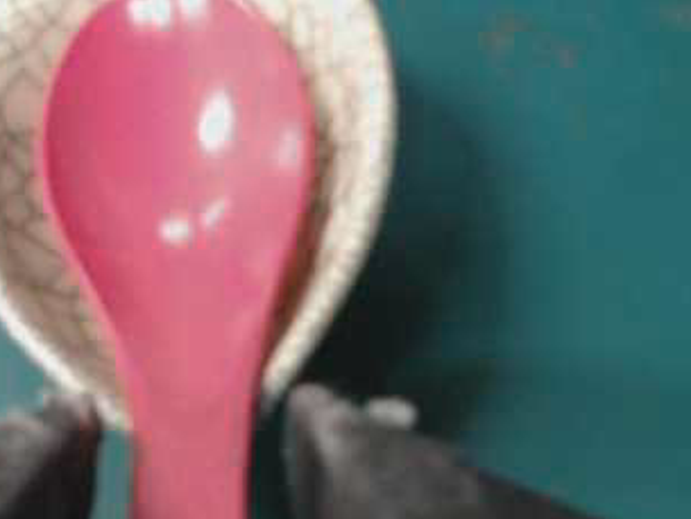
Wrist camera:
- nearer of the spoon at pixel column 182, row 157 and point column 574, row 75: spoon at pixel column 182, row 157
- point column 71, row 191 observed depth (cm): 20.4
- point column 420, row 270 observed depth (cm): 21.8
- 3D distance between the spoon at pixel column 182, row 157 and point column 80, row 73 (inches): 0.8
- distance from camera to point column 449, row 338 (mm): 211
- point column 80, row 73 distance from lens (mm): 213
